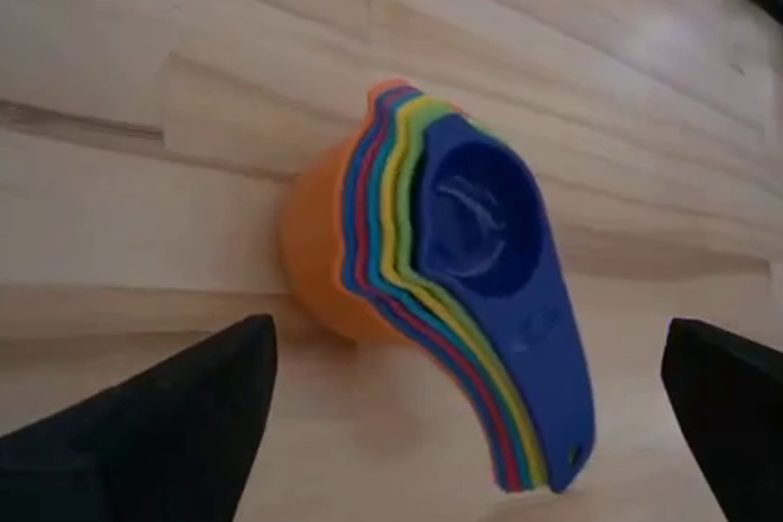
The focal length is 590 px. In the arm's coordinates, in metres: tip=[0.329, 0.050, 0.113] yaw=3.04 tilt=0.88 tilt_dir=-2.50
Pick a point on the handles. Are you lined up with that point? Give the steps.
Handles: at (538, 401)
Where the gripper would land, going straight down: (214, 354)
Gap right in the image ≈ 0.077 m
Gap up in the image ≈ -0.015 m
Image right, in the arm's axes = (cos(yaw), sin(yaw)) = (cos(3.04), sin(3.04)) = (-0.995, 0.101)
Image up, in the arm's axes = (-sin(yaw), cos(yaw)) = (-0.101, -0.995)
Move = gap right * image right + gap up * image up = 0.077 * (-0.995, 0.101) + (-0.015) * (-0.101, -0.995) = (-0.075, 0.023) m
Target = tip + move = (0.329, 0.050) + (-0.075, 0.023) = (0.254, 0.073) m
Length of the move = sqrt((-0.075)^2 + 0.023^2) = 0.078 m
Lined up (within 0.02 m)? 0.078 >= 0.02, so no
